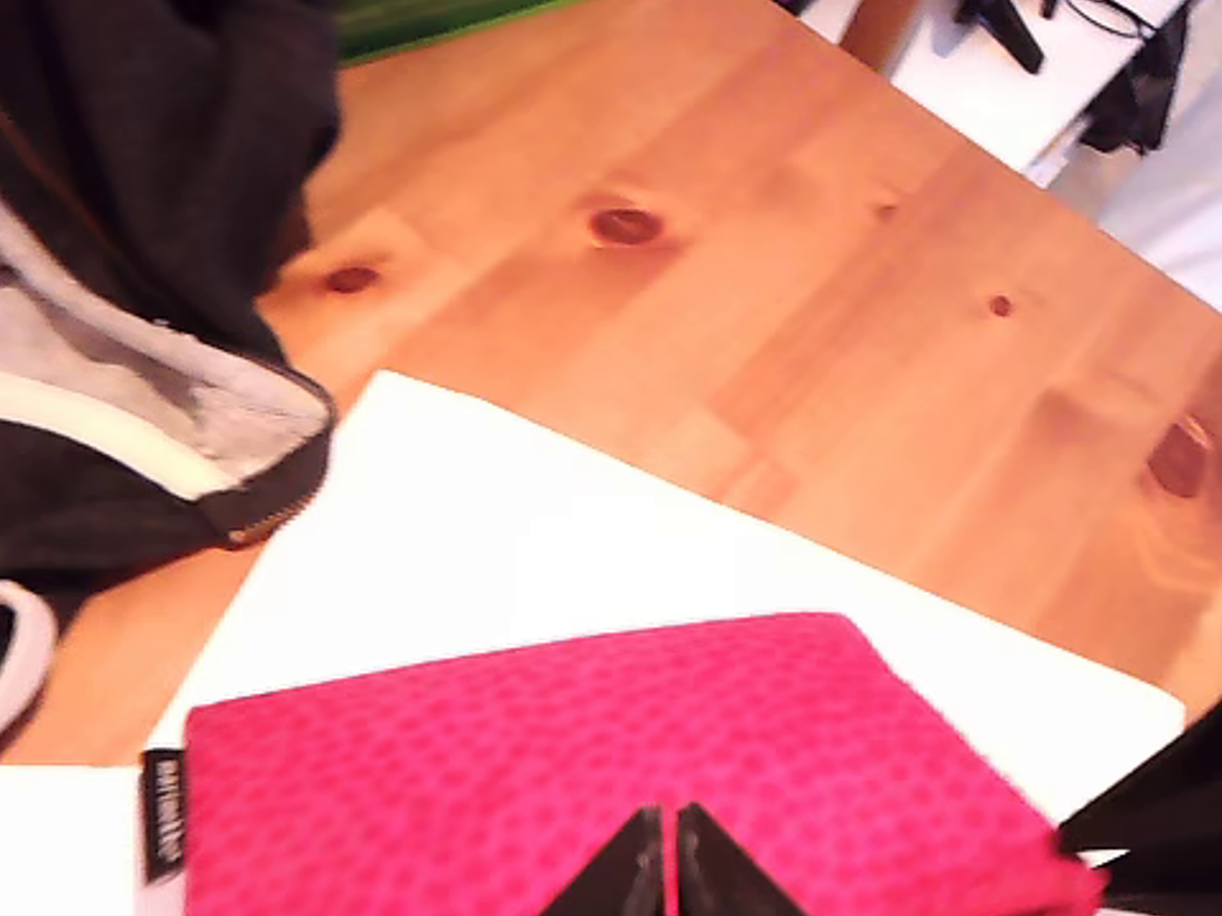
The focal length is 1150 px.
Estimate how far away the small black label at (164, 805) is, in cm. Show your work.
Actual span ≈ 3.4 cm
Endpoints: (164, 748), (164, 876)
Apparent span = 876 − 748 = 128 px
Distance from the camera = focal length × actual span / apparent span = 1150 × 3.4 / 128 = 30.5 cm
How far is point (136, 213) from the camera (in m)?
0.333
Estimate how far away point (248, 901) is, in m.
0.265
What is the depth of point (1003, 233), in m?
0.482
